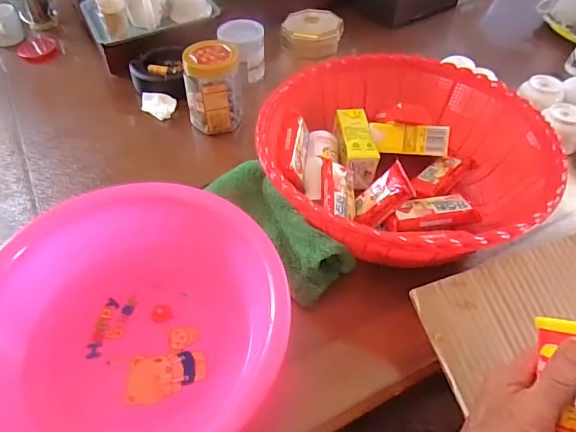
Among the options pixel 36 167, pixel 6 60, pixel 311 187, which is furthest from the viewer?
pixel 6 60

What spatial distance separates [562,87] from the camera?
2.467 feet

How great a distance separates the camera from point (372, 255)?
51.0 cm

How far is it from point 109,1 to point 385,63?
50.1cm

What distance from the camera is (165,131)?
75.3 cm

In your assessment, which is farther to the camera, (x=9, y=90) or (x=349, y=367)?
(x=9, y=90)

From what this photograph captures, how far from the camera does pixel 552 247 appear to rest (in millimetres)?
491

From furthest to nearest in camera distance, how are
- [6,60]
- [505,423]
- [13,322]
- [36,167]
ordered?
[6,60] → [36,167] → [13,322] → [505,423]

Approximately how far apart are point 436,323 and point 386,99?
0.38 m

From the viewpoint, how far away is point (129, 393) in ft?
1.44

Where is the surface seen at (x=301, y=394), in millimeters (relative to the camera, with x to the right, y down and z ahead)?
(13, 193, 493)

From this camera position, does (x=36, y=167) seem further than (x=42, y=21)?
No

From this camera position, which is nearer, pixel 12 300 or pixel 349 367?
pixel 12 300

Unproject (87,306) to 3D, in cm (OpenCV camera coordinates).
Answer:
(-23.0, 10.4, 49.2)

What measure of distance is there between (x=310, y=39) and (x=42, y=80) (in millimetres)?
595

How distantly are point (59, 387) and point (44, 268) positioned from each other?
0.415 ft

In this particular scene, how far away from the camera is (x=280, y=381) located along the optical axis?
1.623ft

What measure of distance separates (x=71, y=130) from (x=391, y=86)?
0.54 meters

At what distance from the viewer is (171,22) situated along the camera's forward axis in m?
0.85

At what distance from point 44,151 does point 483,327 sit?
0.68 meters

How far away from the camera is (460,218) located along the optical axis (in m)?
0.55

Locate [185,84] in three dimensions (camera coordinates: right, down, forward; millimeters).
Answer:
(-165, -211, 698)

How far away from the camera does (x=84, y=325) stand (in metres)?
0.48
